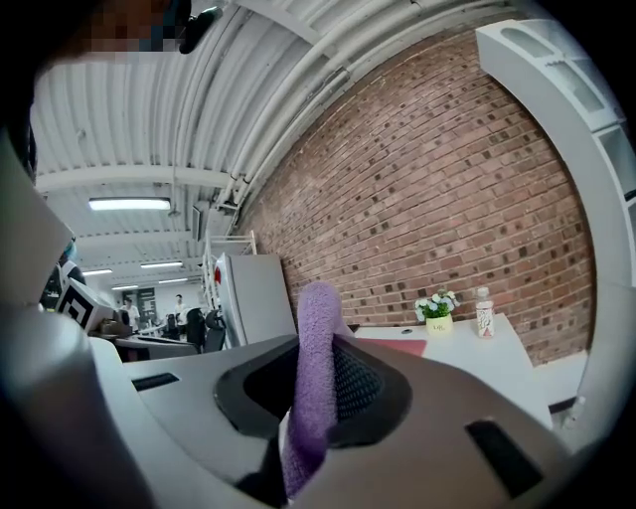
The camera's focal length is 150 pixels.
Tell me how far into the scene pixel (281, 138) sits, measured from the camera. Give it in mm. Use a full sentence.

Seen from the camera, pixel (281, 138) lies at a depth of 1189 mm.

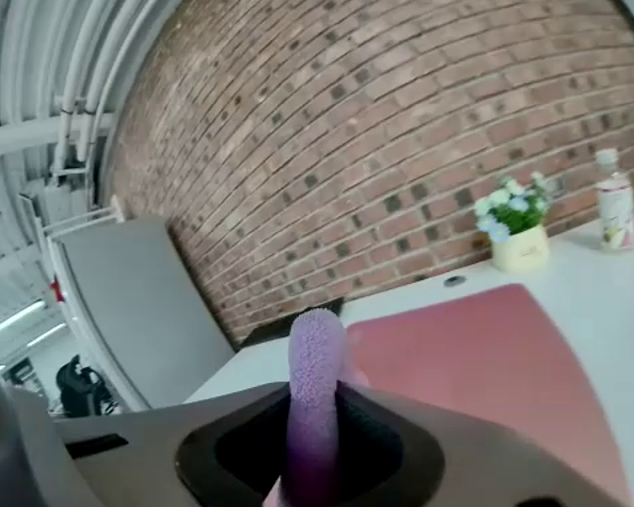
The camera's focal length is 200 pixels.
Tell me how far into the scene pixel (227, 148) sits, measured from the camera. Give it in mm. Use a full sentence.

Seen from the camera, pixel (227, 148) lies at a depth of 703 mm.

